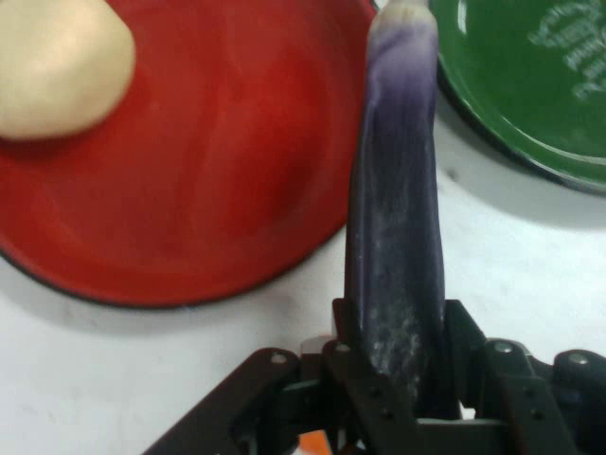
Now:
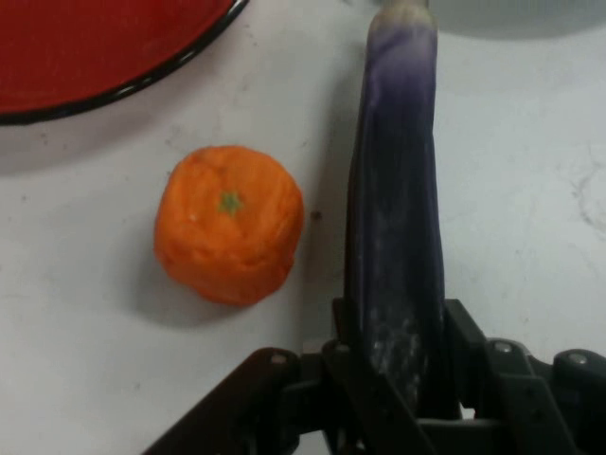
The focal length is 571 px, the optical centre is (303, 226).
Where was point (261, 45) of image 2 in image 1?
hidden
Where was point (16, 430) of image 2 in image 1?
out of view
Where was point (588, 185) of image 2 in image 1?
out of view
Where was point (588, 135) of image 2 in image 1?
out of view
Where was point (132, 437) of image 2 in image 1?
out of view
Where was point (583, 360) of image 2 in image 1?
on the gripper
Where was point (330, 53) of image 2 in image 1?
hidden
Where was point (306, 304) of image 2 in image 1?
out of view
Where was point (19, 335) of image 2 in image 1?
out of view
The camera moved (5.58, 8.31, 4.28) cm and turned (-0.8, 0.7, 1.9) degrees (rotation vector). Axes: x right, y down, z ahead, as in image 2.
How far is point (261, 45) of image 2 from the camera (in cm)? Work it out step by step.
Same point in image 1: hidden, so can't triangulate
Depth ≈ 27.9 cm
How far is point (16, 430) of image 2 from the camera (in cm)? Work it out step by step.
Same point in image 1: out of view, so can't triangulate
Depth ≈ 23.1 cm
